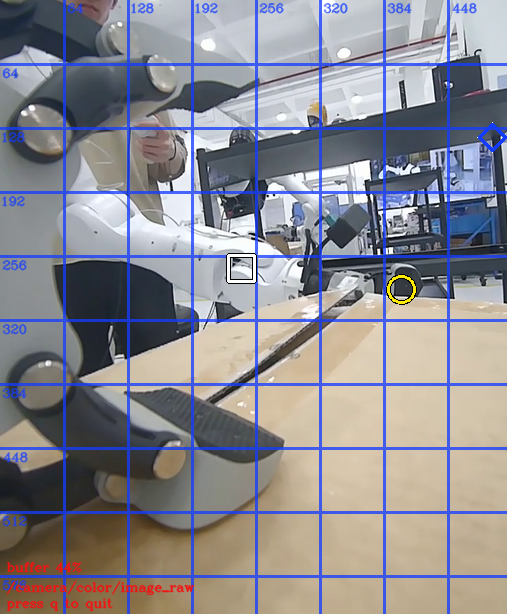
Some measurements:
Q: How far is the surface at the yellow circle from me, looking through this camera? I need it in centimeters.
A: Estimated at 47.3 centimeters.
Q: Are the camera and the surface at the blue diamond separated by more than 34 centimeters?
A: yes
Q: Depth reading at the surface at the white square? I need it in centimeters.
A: 51.3 centimeters from the camera.
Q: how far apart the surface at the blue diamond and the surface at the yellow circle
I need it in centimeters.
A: Estimated: 72.0 centimeters.
